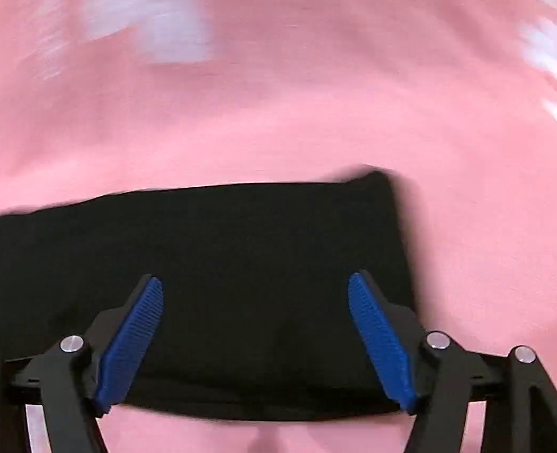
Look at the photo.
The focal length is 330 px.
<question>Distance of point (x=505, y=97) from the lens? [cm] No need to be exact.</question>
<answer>30 cm</answer>
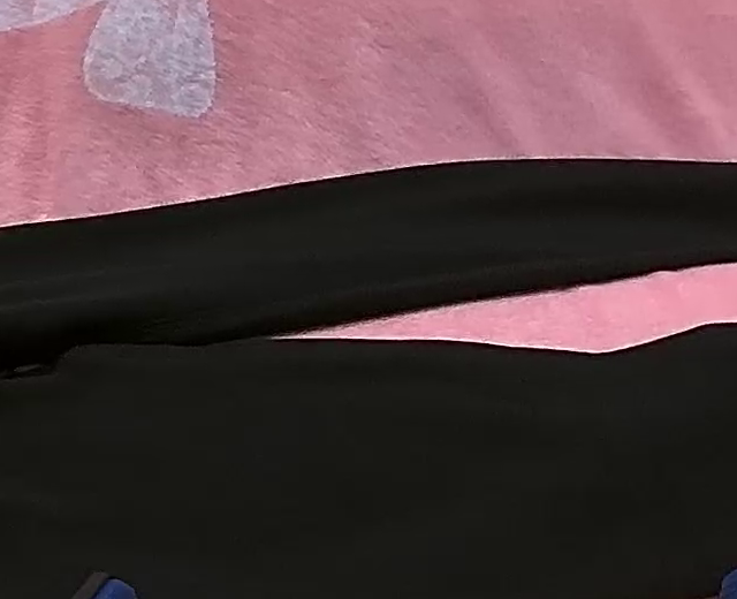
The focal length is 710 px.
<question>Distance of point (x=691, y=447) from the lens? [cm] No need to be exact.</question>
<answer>26 cm</answer>
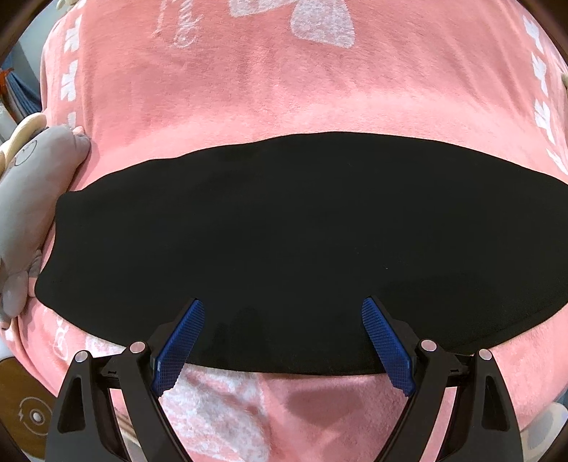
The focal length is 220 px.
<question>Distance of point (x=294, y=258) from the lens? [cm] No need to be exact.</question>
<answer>16 cm</answer>
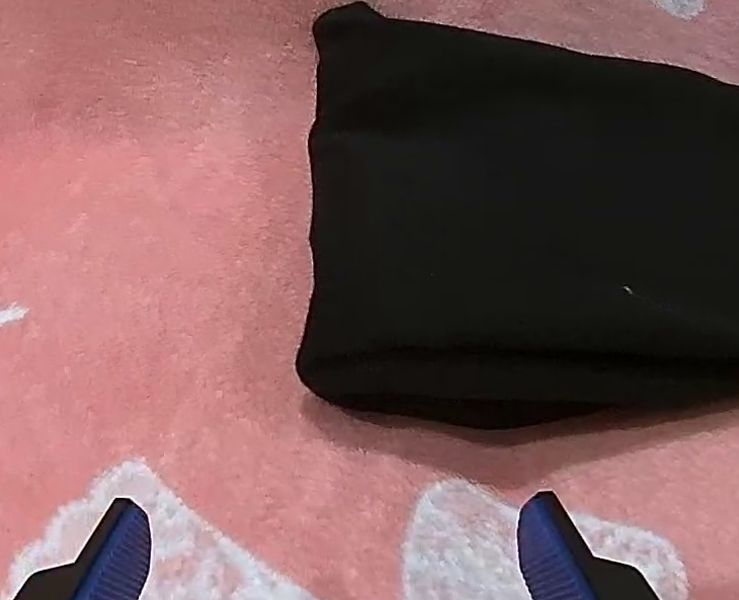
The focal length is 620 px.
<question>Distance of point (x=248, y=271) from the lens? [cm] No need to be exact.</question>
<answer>27 cm</answer>
